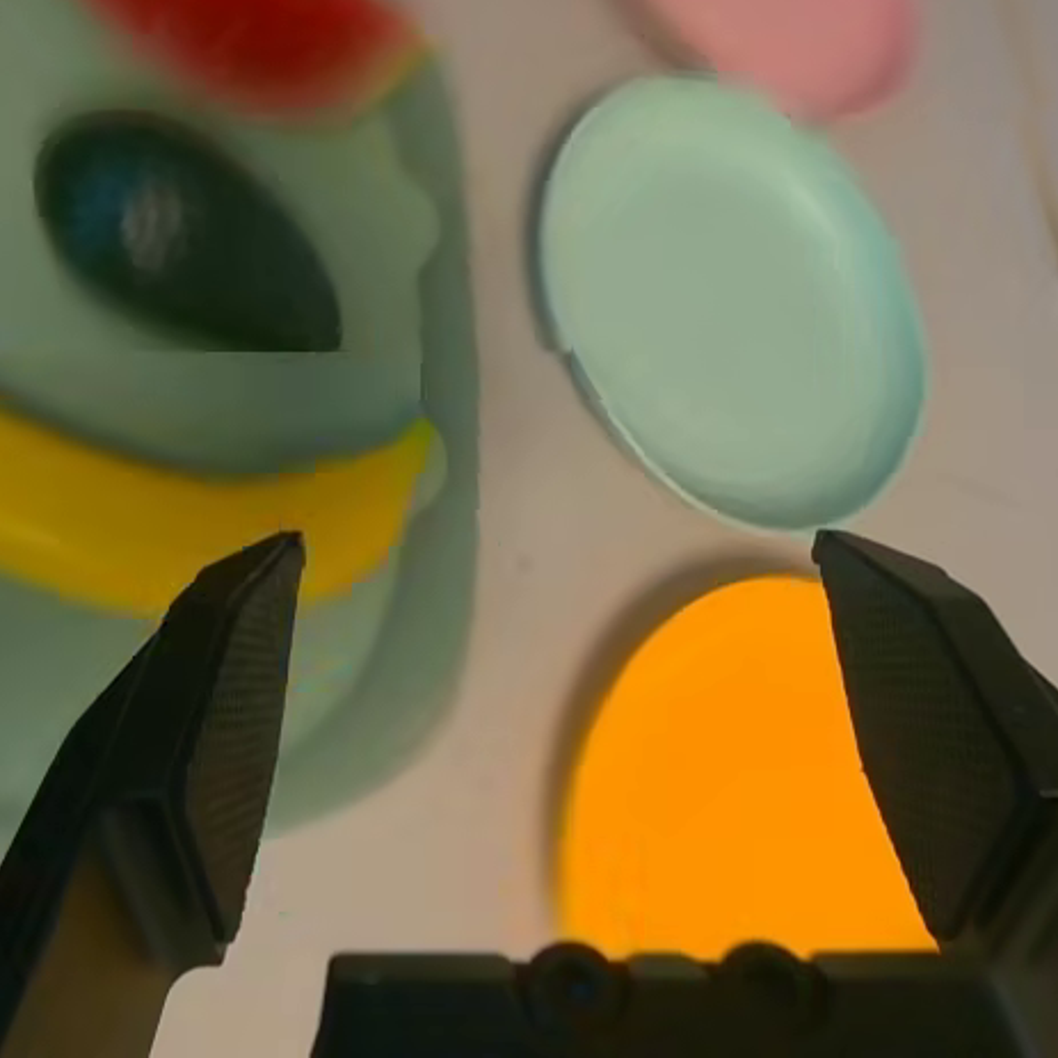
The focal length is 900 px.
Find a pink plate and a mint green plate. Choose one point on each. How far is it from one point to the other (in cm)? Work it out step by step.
Pink plate: at (821, 35), depth: about 40.3 cm
Mint green plate: at (730, 302), depth: about 35.7 cm
Offset in the image plane: about 14.3 cm
Depth offset = 40.3 - 35.7 = 4.6 cm
Straight-line distance = sqrt(offset in the image plane^2 + depth offset^2) = sqrt(14.3^2 + 4.6^2) = 15.0 cm
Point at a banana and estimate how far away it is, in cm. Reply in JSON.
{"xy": [94, 526], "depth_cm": 22.9}
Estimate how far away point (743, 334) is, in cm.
35.8
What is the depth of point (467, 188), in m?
0.313
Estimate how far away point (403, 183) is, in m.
0.302
